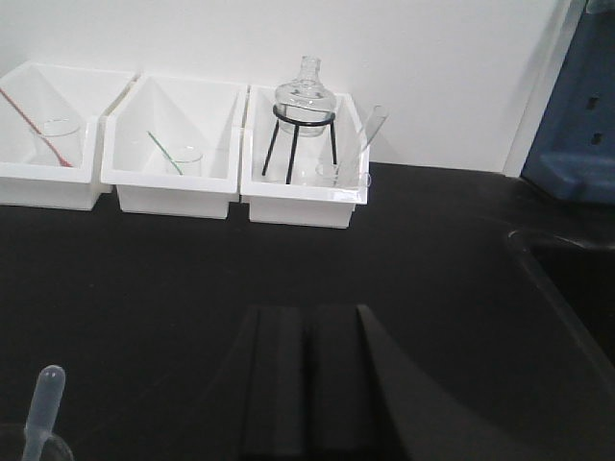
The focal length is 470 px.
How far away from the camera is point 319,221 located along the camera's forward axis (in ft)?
1.96

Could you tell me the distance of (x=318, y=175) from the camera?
620 millimetres

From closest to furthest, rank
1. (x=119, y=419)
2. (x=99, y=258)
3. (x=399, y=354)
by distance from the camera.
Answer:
(x=399, y=354) < (x=119, y=419) < (x=99, y=258)

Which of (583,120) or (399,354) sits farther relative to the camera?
(583,120)

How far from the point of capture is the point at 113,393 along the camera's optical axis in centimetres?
37.5

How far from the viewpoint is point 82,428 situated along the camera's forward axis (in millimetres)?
348

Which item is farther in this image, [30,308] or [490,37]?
[490,37]

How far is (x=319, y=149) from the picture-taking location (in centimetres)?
63.0

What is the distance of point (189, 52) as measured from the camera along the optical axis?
68.0cm

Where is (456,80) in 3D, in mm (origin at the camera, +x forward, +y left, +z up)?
(723, -228, 206)

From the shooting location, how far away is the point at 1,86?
59.3 centimetres

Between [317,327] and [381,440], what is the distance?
0.103ft

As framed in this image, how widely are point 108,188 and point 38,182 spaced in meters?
0.08

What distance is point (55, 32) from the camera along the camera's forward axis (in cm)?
65.5

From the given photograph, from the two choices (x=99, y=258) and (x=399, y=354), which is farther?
(x=99, y=258)

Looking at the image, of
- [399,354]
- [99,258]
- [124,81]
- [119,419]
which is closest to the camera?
[399,354]

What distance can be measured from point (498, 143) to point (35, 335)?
70.1 cm

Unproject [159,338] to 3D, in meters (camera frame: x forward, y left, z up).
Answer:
(0.426, 0.132, -0.110)

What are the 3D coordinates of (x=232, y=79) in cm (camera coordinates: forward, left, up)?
(70.7, 11.1, 20.4)

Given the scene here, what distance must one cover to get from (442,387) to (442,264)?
0.18m

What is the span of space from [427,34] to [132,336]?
1.830ft

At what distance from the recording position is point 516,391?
426mm

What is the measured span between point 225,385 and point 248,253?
464mm
